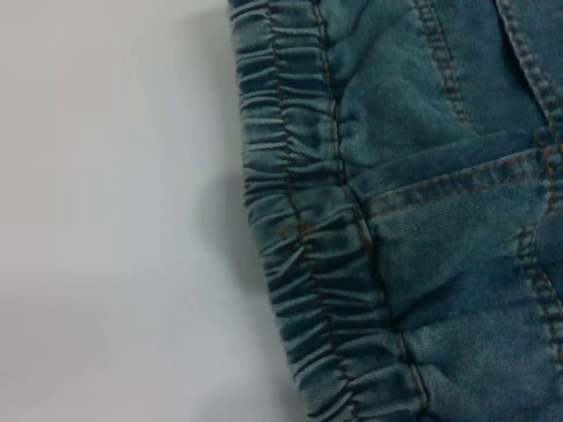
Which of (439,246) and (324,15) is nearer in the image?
(439,246)

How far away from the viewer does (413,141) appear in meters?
0.242

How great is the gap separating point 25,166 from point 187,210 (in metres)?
0.077

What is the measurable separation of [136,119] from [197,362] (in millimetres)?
118

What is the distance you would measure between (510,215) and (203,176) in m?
0.133

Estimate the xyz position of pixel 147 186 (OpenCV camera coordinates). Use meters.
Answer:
(-0.059, -0.012, 0.247)

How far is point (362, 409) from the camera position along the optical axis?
207mm

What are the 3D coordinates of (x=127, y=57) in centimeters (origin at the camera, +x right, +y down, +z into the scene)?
(-7.4, -7.7, 26.8)

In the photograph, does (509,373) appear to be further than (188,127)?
No

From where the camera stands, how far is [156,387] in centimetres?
21.5

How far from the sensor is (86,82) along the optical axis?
0.263 m

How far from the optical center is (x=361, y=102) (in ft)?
0.839

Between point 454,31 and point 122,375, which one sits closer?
point 122,375

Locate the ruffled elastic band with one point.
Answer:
(290,221)

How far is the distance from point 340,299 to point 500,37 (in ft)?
0.525

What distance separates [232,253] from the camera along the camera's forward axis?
0.778 feet

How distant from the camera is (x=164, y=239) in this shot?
0.238 metres

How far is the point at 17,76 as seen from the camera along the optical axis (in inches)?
10.33
